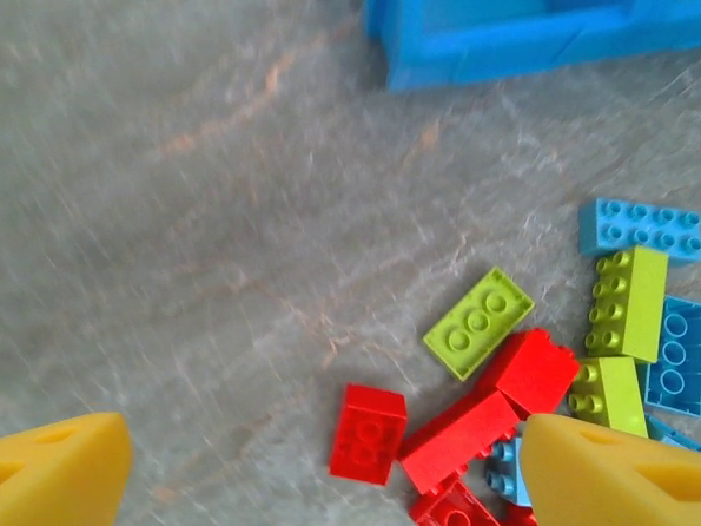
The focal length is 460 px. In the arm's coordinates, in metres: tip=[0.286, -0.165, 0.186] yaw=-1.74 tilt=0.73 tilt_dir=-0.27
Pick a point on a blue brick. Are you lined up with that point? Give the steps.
Blue brick: pixel (503, 466)
Going straight down, the gripper lands at: (300, 409)
Offset right in the image: about 0.106 m
Offset up in the image: about -0.029 m
Image right, in the arm's axes = (cos(yaw), sin(yaw)) = (cos(-1.74), sin(-1.74)) = (-0.168, -0.986)
Image up, in the arm's axes = (-sin(yaw), cos(yaw)) = (0.986, -0.168)
Move = offset right * image right + offset up * image up = 0.106 * (-0.168, -0.986) + (-0.029) * (0.986, -0.168) = (-0.046, -0.100) m
Goal = tip + move = (0.286, -0.165) + (-0.046, -0.100) = (0.240, -0.265) m
Length of the move = sqrt((-0.046)^2 + (-0.100)^2) = 0.110 m
Lined up (within 0.02 m)? 0.110 >= 0.02, so no
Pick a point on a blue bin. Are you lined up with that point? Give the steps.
Blue bin: pixel (493, 27)
Going straight down, the gripper lands at: (300, 409)
Offset right in the image: about 0.108 m
Offset up in the image: about 0.210 m
Image right, in the arm's axes = (cos(yaw), sin(yaw)) = (cos(-1.74), sin(-1.74)) = (-0.168, -0.986)
Image up, in the arm's axes = (-sin(yaw), cos(yaw)) = (0.986, -0.168)
Move = offset right * image right + offset up * image up = 0.108 * (-0.168, -0.986) + 0.210 * (0.986, -0.168) = (0.189, -0.142) m
Goal = tip + move = (0.286, -0.165) + (0.189, -0.142) = (0.475, -0.307) m
Length of the move = sqrt(0.189^2 + (-0.142)^2) = 0.236 m
Lined up (within 0.02 m)? 0.236 >= 0.02, so no
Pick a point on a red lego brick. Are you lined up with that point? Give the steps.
Red lego brick: pixel (372, 425)
Going straight down, the gripper lands at: (300, 409)
Offset right in the image: about 0.037 m
Offset up in the image: about -0.008 m
Image right, in the arm's axes = (cos(yaw), sin(yaw)) = (cos(-1.74), sin(-1.74)) = (-0.168, -0.986)
Image up, in the arm's axes = (-sin(yaw), cos(yaw)) = (0.986, -0.168)
Move = offset right * image right + offset up * image up = 0.037 * (-0.168, -0.986) + (-0.008) * (0.986, -0.168) = (-0.014, -0.035) m
Goal = tip + move = (0.286, -0.165) + (-0.014, -0.035) = (0.272, -0.200) m
Length of the move = sqrt((-0.014)^2 + (-0.035)^2) = 0.038 m
Lined up (within 0.02 m)? 0.038 >= 0.02, so no
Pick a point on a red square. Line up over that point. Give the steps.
Red square: pixel (448, 515)
Going straight down, the gripper lands at: (300, 409)
Offset right in the image: about 0.074 m
Offset up in the image: about -0.052 m
Image right, in the arm's axes = (cos(yaw), sin(yaw)) = (cos(-1.74), sin(-1.74)) = (-0.168, -0.986)
Image up, in the arm's axes = (-sin(yaw), cos(yaw)) = (0.986, -0.168)
Move = offset right * image right + offset up * image up = 0.074 * (-0.168, -0.986) + (-0.052) * (0.986, -0.168) = (-0.064, -0.064) m
Goal = tip + move = (0.286, -0.165) + (-0.064, -0.064) = (0.222, -0.229) m
Length of the move = sqrt((-0.064)^2 + (-0.064)^2) = 0.091 m
Lined up before the move (within 0.02 m)? 0.091 >= 0.02, so no
